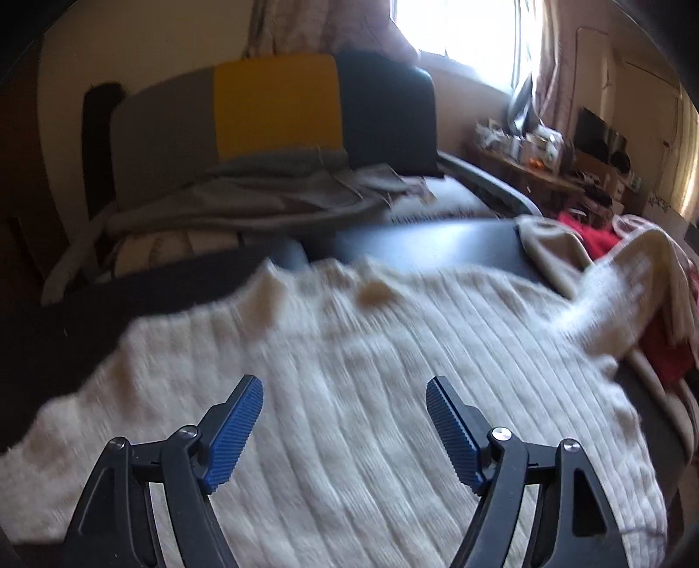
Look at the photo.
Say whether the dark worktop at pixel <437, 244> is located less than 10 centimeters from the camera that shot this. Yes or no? no
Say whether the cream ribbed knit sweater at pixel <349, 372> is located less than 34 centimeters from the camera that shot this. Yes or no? yes
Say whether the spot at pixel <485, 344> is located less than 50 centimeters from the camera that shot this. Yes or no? yes
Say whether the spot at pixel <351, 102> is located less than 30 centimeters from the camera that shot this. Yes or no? no
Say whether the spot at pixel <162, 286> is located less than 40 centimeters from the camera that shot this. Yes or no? yes
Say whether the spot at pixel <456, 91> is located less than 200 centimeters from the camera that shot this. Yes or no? yes
